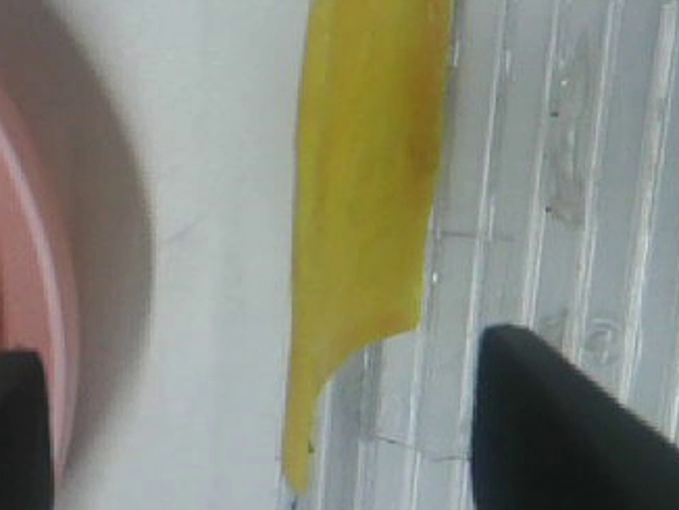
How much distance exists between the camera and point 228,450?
0.257 m

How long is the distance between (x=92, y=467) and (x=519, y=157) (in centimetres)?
12.7

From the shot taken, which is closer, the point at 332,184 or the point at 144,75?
the point at 332,184

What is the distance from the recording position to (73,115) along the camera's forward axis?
9.29 inches

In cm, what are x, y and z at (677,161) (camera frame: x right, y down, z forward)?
(7.3, -2.1, 23.3)

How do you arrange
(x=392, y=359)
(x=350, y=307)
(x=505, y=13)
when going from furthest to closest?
(x=392, y=359)
(x=505, y=13)
(x=350, y=307)

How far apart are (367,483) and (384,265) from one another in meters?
0.061

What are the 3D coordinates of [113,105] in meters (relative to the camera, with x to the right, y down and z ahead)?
(-0.052, -0.034, 0.235)

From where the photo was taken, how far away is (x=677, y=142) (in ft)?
0.762

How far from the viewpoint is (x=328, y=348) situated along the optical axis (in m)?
0.196

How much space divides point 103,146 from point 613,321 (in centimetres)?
12.2

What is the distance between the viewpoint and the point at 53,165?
0.785 feet

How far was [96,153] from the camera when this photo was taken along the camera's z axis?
23.8 centimetres

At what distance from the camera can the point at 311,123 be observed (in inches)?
6.38

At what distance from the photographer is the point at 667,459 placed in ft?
0.309

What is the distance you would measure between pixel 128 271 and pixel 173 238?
1.4 cm

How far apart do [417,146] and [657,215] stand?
0.055 meters

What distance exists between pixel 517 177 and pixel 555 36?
32 mm

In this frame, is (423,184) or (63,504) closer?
(423,184)

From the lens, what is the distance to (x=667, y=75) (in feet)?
0.750

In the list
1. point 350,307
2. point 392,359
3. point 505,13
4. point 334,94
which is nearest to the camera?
point 334,94

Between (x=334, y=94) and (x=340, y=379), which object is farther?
(x=340, y=379)

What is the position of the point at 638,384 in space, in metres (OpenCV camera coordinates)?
(0.066, 0.028, 0.247)
